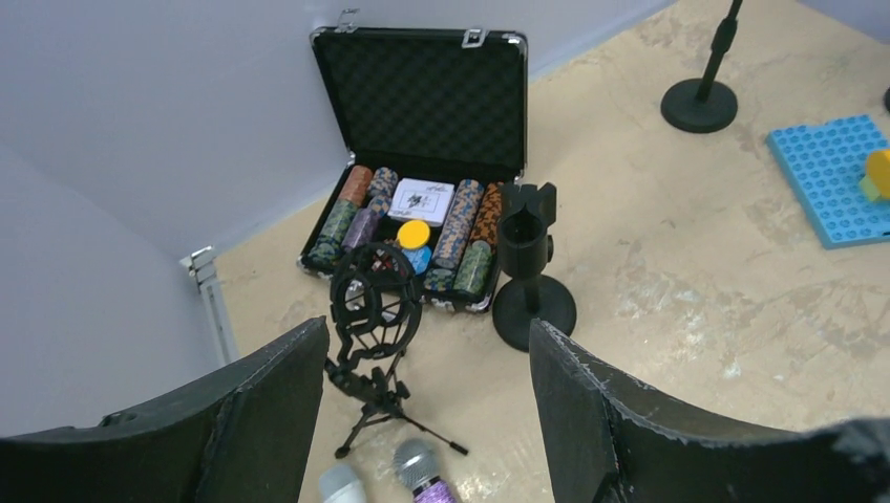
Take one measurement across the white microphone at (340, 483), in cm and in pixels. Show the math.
Physical span: about 4.9 cm
Edge pixels: (319, 483), (361, 483)
Span in the image = 361 - 319 = 42 px
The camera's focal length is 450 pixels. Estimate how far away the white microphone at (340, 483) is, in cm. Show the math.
Depth = focal length * physical span / span in the image = 450 * 4.9 / 42 = 52.5 cm
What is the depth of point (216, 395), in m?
0.084
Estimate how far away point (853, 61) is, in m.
0.701
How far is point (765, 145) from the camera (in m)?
0.659
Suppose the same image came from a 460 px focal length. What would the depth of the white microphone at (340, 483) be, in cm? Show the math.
Depth = focal length * physical span / span in the image = 460 * 4.9 / 42 = 53.7 cm
